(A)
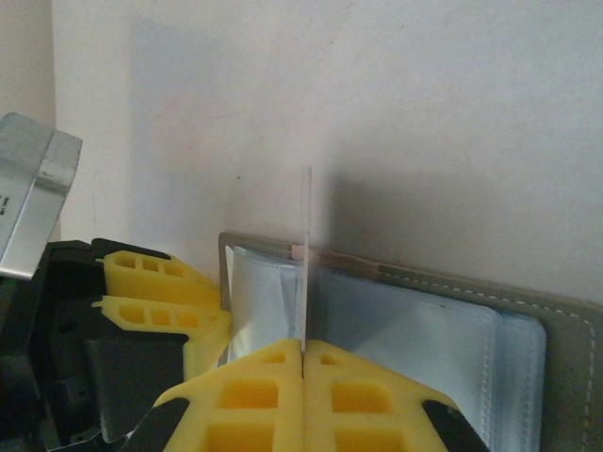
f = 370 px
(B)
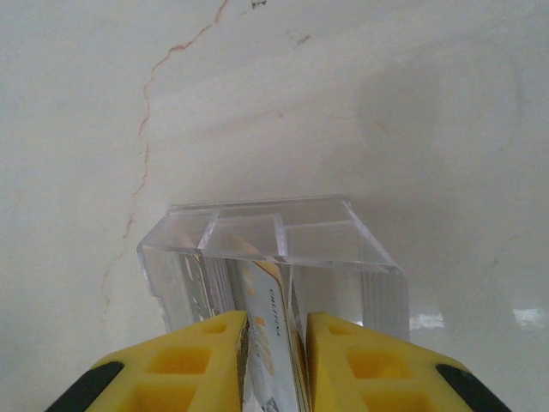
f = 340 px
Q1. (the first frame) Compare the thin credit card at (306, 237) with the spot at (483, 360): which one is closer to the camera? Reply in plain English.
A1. Between the thin credit card at (306, 237) and the spot at (483, 360), the one more in the foreground is the spot at (483, 360).

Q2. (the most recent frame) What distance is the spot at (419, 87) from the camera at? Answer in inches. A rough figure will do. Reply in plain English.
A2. Looking through the camera, the spot at (419, 87) is about 5 inches away.

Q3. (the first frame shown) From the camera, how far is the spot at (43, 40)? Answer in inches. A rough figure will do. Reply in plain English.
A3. The scene depth at the spot at (43, 40) is 20 inches.

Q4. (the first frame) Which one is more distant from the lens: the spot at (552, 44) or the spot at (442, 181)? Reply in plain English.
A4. Measured from the camera, the farther of the spot at (552, 44) and the spot at (442, 181) is the spot at (442, 181).

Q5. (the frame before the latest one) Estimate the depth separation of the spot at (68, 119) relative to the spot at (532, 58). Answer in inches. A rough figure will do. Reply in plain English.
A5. The spot at (68, 119) is more remote from the camera than the spot at (532, 58) by 15 inches.

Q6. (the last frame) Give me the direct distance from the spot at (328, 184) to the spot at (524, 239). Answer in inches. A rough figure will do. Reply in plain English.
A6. A straight line from the spot at (328, 184) to the spot at (524, 239) would be 3 inches long.

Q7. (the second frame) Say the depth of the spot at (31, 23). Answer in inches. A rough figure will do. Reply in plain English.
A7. The camera sees the spot at (31, 23) at a depth of 7 inches.

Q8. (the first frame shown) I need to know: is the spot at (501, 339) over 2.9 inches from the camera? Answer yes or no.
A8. yes

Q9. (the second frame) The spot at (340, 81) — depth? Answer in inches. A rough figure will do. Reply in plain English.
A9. Measured from the camera, the spot at (340, 81) is 5 inches away.

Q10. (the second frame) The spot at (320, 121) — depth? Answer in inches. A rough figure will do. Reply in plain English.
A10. The camera is separated from the spot at (320, 121) by 6 inches.

